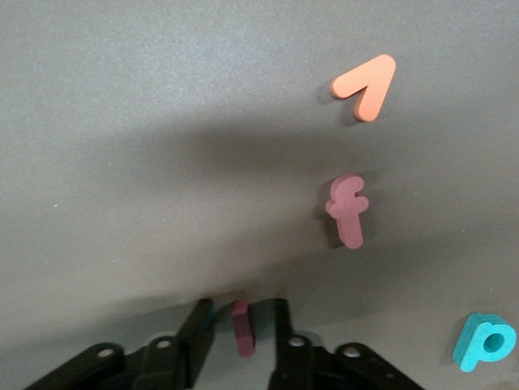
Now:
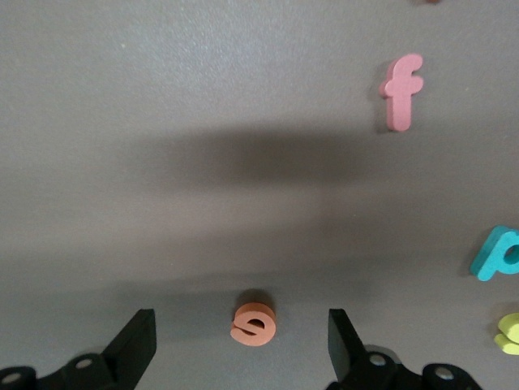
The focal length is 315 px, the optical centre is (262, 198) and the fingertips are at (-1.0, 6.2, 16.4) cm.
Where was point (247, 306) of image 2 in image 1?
out of view
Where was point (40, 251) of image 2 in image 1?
out of view
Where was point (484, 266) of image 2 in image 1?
[465, 357]
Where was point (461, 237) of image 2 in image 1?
[437, 330]
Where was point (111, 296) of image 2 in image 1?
out of view
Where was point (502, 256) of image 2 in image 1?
[482, 346]
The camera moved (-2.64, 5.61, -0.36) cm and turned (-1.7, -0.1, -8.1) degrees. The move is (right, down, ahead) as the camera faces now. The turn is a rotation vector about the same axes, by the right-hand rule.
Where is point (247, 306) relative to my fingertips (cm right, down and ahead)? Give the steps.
Match in image 1: out of view, so can't triangulate
Depth by eye ≈ 18.0 cm
Right of the camera = (x - centre x) * depth / focal length = (247 - 262) * 18.0 / 315 = -0.9 cm
Down from the camera = (y - centre y) * depth / focal length = (306 - 198) * 18.0 / 315 = 6.2 cm
From the fingertips = (right, down, depth) - fingertips = (-0.9, 6.2, 18.0) - (-1.0, 6.2, 16.4) = (0.1, 0.0, 1.6) cm
Would the fingertips close on that exact spot? no
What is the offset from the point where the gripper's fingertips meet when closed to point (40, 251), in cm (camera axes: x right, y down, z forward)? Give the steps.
Match in image 1: out of view, so can't triangulate
Depth by eye ≈ 17.2 cm
Right of the camera = (x - centre x) * depth / focal length = (40 - 262) * 17.2 / 315 = -12.1 cm
Down from the camera = (y - centre y) * depth / focal length = (251 - 198) * 17.2 / 315 = 2.9 cm
From the fingertips = (right, down, depth) - fingertips = (-12.1, 2.9, 17.2) - (-1.0, 6.2, 16.4) = (-11.1, -3.3, 0.8) cm
Would the fingertips close on that exact spot? no
